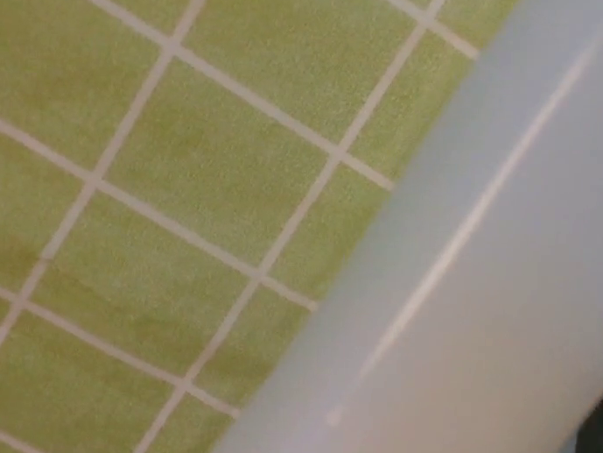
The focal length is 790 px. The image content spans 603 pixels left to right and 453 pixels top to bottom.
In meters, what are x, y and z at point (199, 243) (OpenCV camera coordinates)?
(-0.027, 0.004, 0.211)

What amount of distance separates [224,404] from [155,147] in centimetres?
7.4

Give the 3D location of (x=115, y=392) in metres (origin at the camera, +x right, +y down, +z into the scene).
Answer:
(-0.051, 0.046, 0.222)

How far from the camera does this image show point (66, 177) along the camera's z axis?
20.6cm

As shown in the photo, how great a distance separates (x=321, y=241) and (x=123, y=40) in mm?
70

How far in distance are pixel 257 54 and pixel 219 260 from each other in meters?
0.054

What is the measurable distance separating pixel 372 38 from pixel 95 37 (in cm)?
6.7

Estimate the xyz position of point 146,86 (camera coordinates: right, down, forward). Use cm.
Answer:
(-3.8, -3.4, 19.9)

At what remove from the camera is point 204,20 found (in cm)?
19.5

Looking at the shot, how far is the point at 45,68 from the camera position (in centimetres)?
19.8

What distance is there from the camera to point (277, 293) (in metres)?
0.215

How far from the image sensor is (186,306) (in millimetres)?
215

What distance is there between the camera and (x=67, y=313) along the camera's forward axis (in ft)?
0.707

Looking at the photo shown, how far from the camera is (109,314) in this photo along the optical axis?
8.49 inches

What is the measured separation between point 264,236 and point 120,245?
0.037 meters

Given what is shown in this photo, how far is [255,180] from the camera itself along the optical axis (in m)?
0.206

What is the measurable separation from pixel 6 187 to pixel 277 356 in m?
0.082

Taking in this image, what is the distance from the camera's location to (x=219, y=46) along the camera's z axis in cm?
19.7
